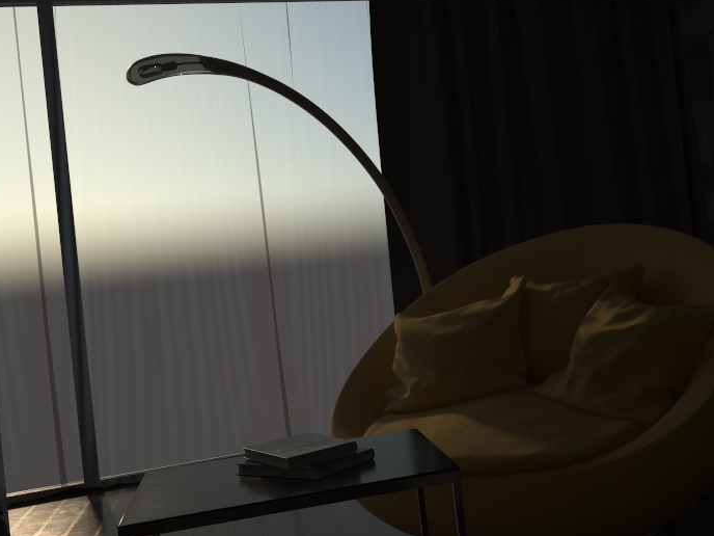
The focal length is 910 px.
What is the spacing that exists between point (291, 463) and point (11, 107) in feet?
11.4

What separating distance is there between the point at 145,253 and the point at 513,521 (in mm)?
2813

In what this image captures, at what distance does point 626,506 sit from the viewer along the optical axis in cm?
244

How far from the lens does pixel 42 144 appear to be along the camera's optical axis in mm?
4708

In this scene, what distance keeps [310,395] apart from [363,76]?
1.76m

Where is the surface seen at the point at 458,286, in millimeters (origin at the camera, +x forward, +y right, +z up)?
(3694, 411, -74)

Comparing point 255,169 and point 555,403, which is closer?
point 555,403

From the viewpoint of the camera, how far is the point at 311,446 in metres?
1.86

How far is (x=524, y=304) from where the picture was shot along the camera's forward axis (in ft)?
10.7

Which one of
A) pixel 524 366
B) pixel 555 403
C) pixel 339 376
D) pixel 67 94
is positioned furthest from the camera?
pixel 339 376

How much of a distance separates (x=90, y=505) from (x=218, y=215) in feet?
4.96

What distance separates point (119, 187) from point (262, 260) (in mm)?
796

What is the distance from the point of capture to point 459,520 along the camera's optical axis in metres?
1.70

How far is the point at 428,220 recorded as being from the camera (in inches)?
188

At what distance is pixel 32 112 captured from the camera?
4706mm

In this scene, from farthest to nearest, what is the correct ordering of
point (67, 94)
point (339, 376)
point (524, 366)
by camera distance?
point (339, 376)
point (67, 94)
point (524, 366)

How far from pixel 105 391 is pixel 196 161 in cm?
123

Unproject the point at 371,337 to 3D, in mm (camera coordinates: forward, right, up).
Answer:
(5024, 80, -374)

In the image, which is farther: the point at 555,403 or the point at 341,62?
the point at 341,62

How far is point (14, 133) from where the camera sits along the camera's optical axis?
4688 mm

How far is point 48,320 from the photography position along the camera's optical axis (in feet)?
15.4

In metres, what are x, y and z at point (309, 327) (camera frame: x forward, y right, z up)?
(4.98, -0.25, -0.32)

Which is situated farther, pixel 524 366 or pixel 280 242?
pixel 280 242
